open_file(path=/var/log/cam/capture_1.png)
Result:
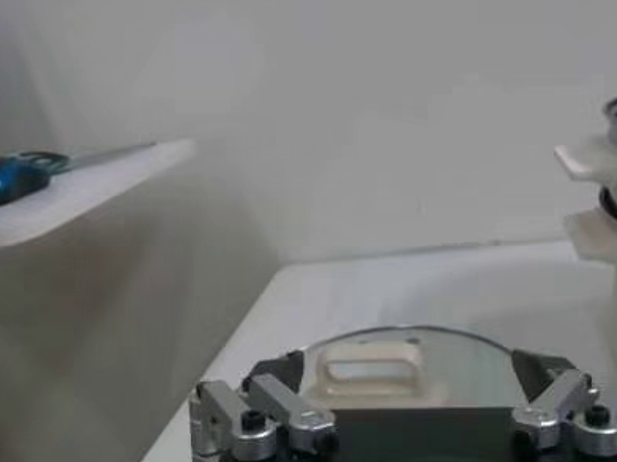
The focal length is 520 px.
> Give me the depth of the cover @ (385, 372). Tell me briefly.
The cover @ (385, 372) lies at roughly 40.6 cm from the camera.
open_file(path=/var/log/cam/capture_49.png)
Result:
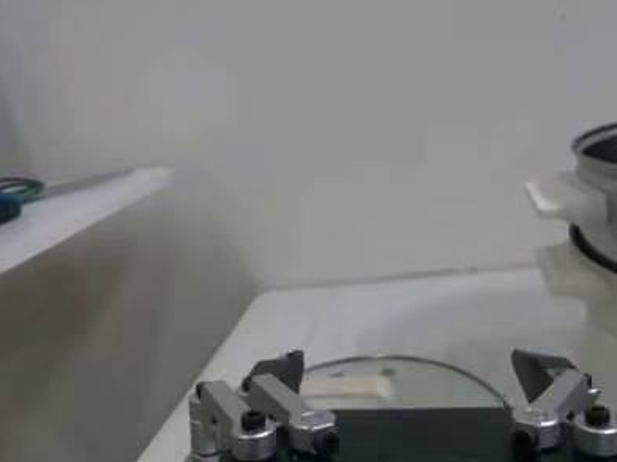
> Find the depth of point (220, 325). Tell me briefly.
Point (220, 325) has a depth from the camera of 85.0 cm.
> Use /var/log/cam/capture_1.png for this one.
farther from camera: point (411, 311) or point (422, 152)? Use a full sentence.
Between point (411, 311) and point (422, 152), the greater distance from the camera belongs to point (422, 152).
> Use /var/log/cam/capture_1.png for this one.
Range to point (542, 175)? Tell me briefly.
Measured from the camera, point (542, 175) is 67.4 cm away.
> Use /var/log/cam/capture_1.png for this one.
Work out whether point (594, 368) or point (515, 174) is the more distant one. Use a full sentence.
Of point (594, 368) and point (515, 174), the one with the larger depth is point (515, 174).
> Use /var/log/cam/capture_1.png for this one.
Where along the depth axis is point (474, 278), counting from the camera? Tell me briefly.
The camera depth at point (474, 278) is 63.6 cm.
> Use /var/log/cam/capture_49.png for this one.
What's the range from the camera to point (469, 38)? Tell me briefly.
The range from the camera to point (469, 38) is 63.9 cm.
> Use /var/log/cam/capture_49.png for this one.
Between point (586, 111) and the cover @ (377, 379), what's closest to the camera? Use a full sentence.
Between point (586, 111) and the cover @ (377, 379), the one closer to the camera is the cover @ (377, 379).
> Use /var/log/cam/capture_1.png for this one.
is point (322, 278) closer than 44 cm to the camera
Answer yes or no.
No
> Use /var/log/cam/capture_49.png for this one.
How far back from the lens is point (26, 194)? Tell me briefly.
Along the camera's viewing axis, point (26, 194) is 62.6 cm out.
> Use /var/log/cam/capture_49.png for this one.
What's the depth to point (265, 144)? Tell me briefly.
The depth of point (265, 144) is 74.1 cm.
